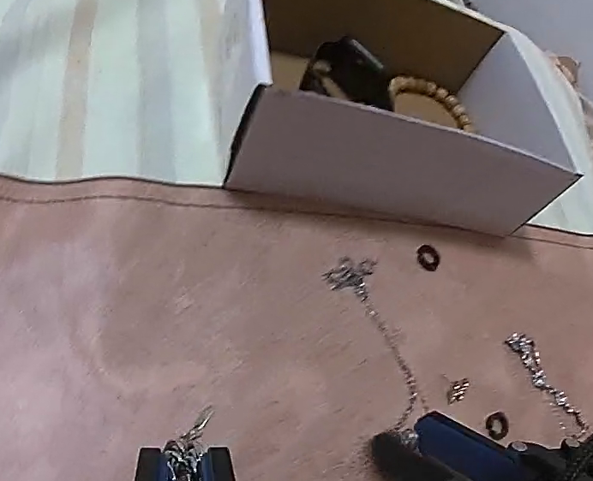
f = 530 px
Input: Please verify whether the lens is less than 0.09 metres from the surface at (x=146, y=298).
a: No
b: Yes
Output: a
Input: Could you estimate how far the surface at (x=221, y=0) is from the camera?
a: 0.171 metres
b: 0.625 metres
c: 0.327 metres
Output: c
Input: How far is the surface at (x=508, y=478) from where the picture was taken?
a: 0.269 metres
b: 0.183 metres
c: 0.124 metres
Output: b
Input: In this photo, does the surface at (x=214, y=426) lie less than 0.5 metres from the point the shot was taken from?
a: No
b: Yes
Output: b
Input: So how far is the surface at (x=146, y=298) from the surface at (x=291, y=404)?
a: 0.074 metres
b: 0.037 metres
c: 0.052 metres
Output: a
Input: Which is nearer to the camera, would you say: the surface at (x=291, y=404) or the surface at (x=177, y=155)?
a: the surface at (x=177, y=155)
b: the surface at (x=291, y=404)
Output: b
